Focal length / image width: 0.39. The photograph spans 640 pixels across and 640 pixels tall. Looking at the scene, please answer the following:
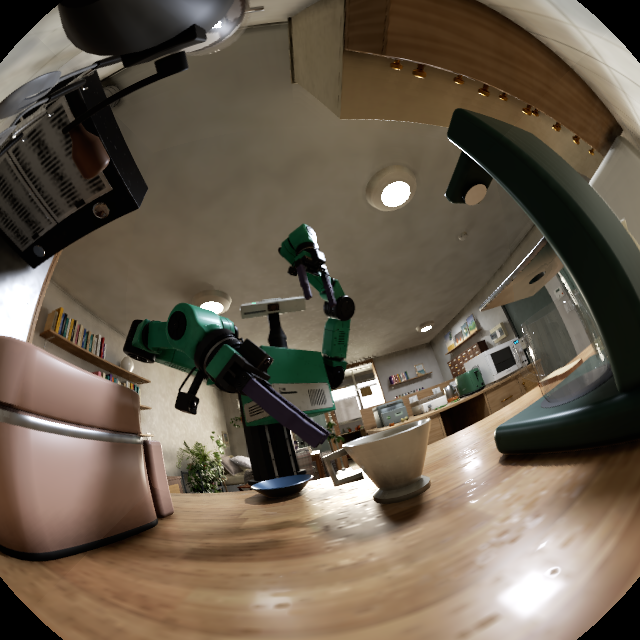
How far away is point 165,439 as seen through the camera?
2552mm

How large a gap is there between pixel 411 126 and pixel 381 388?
508.4 centimetres

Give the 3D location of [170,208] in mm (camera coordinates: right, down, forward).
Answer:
(-929, -693, 1234)

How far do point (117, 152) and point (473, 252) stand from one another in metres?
3.210

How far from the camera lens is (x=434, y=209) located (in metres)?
1.785

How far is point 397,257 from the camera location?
231.3cm

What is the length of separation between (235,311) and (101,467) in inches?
96.96

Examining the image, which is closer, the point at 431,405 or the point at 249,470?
the point at 431,405

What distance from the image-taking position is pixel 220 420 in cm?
470.7

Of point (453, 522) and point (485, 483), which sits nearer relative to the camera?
point (453, 522)

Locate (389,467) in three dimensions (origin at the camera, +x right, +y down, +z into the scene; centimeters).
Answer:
(6.4, 13.7, 19.5)

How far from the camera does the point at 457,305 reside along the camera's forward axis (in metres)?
3.978

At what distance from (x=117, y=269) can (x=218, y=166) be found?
46.73 inches

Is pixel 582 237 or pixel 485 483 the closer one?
pixel 582 237

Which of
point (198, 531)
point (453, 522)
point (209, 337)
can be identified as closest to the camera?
point (453, 522)

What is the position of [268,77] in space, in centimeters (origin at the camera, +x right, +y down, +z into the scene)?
(-23.8, -112.2, 73.3)

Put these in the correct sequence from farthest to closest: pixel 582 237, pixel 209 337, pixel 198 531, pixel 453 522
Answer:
pixel 209 337, pixel 198 531, pixel 453 522, pixel 582 237

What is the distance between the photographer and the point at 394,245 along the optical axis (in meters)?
2.133

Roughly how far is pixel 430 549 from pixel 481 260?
3.470 m

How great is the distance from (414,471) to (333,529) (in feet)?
0.310

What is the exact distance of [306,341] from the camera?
3.708 metres

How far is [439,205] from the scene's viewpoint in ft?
5.735

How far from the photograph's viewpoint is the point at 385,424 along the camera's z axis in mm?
1656
